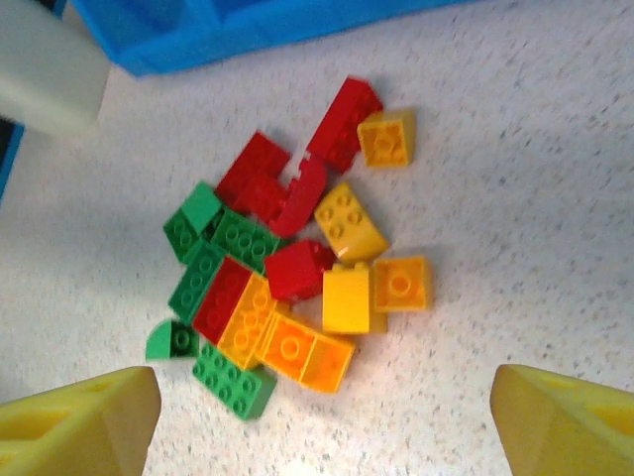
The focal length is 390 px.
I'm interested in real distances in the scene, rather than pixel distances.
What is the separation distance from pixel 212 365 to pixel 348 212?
154 millimetres

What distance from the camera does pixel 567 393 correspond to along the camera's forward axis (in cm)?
7.4

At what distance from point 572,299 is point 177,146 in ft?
1.23

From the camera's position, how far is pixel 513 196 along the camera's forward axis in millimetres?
235

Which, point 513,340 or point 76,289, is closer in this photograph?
point 513,340

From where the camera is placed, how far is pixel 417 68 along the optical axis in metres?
0.29

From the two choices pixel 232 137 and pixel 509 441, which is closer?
pixel 509 441

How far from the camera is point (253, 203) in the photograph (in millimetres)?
311

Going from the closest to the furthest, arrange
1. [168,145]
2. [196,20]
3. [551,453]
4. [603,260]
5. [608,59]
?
[551,453] → [603,260] → [608,59] → [196,20] → [168,145]

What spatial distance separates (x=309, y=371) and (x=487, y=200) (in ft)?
0.50

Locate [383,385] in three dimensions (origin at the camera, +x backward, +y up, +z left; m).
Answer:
(-0.246, -0.091, -0.042)

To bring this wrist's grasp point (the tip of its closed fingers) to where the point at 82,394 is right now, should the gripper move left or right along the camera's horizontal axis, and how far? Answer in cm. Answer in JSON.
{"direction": "left", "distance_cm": 4.7}

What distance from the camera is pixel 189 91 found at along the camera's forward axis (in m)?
0.42

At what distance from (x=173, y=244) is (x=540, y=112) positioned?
0.973 feet

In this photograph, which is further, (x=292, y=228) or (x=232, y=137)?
(x=232, y=137)

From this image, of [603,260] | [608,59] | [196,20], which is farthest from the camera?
[196,20]

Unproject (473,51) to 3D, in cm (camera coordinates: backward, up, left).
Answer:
(-27.0, 13.4, -10.9)

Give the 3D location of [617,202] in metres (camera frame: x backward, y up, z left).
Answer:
(-0.208, 0.021, -0.162)

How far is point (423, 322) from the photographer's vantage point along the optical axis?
24.3cm

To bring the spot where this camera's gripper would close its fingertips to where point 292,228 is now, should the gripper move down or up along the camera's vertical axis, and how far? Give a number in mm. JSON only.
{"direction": "up", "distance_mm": 44}

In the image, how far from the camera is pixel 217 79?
15.91 inches

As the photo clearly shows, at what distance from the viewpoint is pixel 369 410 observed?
247 mm

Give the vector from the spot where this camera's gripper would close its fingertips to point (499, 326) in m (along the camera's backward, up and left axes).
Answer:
(-0.129, -0.014, -0.103)

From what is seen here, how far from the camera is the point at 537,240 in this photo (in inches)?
8.78

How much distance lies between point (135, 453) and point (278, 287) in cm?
18.4

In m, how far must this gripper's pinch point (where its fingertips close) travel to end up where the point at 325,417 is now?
0.19

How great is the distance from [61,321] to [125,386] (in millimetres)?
445
